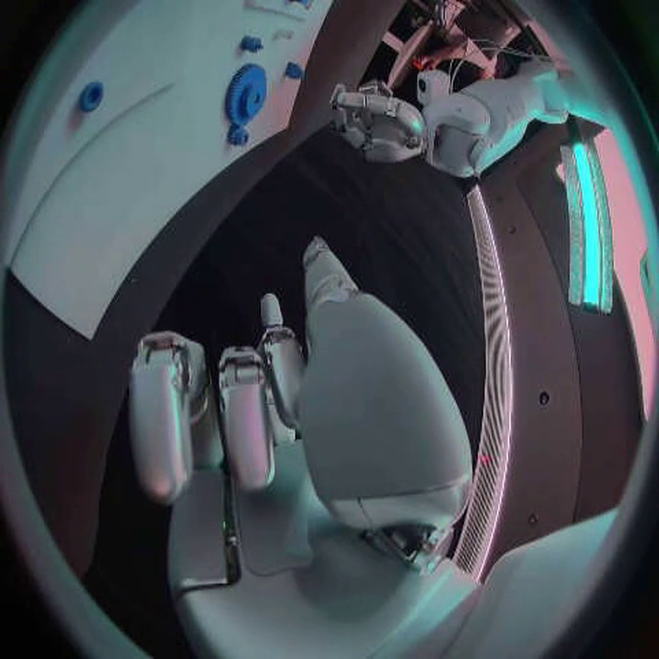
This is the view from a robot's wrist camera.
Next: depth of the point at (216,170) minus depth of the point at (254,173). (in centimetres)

approximately -11 centimetres

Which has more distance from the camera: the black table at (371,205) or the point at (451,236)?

the point at (451,236)

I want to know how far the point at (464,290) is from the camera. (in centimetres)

approximately 113 centimetres

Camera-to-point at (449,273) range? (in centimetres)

approximately 109 centimetres

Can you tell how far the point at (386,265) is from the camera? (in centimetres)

approximately 84 centimetres

